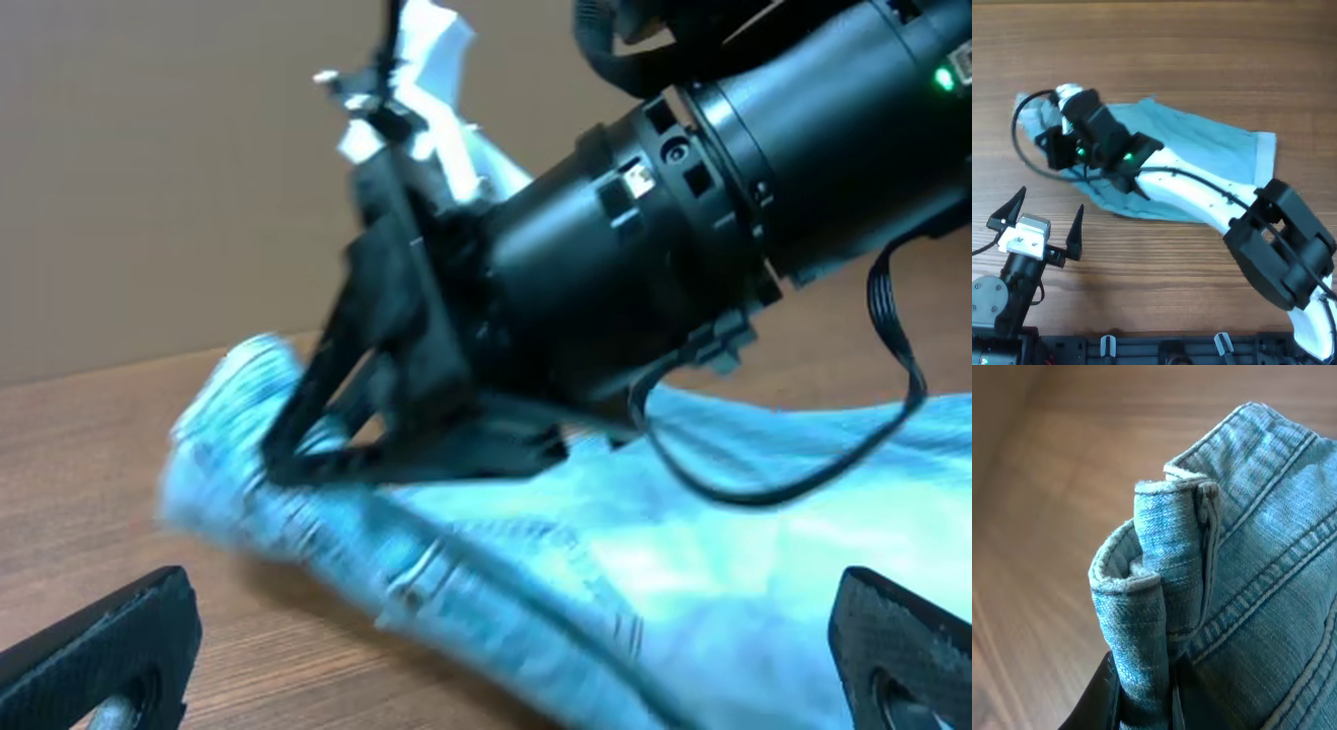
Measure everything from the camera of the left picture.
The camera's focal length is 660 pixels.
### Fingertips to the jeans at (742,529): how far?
The jeans at (742,529) is 0.277 metres away.

